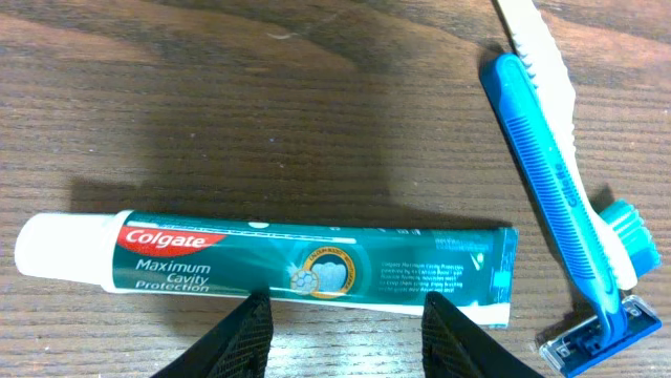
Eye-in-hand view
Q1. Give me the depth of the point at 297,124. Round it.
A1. approx. 11 centimeters

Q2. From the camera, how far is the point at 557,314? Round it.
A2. approx. 13 centimeters

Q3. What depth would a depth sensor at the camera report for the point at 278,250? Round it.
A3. approx. 9 centimeters

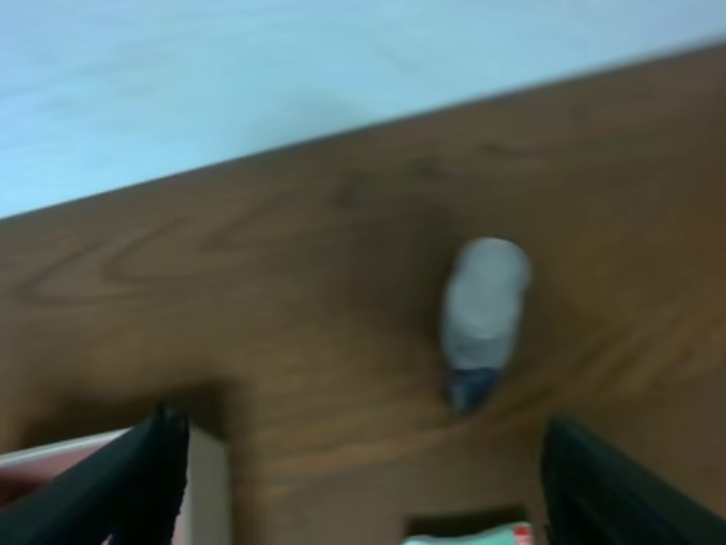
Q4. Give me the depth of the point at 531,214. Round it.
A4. approx. 48 centimeters

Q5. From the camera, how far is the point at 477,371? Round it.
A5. approx. 32 centimeters

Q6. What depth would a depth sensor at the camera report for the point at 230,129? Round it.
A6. approx. 51 centimeters

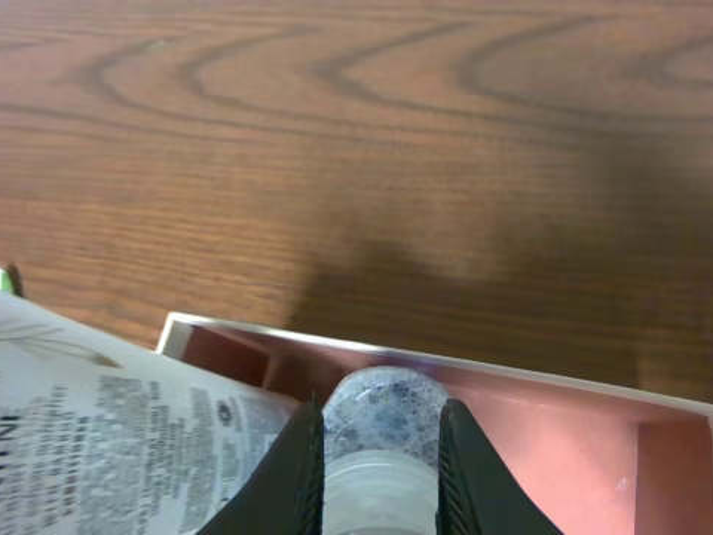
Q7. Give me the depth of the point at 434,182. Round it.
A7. approx. 28 centimeters

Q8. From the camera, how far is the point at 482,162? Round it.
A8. approx. 27 centimeters

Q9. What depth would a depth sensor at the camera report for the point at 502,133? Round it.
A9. approx. 28 centimeters

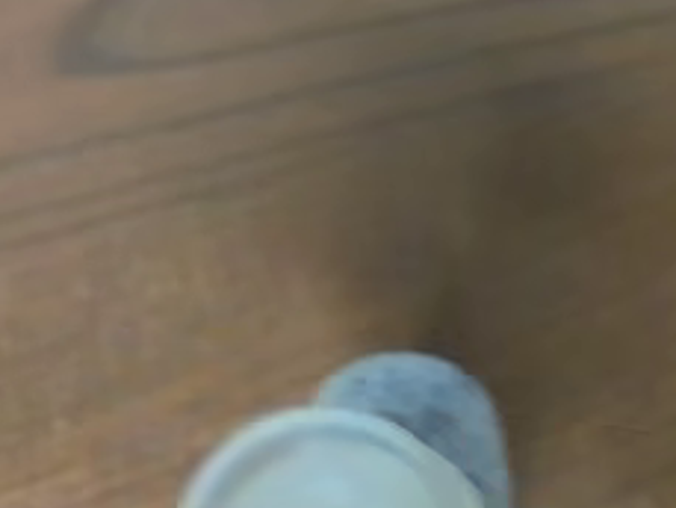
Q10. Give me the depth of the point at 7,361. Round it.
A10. approx. 30 centimeters

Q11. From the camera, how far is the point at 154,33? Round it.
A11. approx. 33 centimeters

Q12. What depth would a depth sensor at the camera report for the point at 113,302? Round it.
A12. approx. 30 centimeters

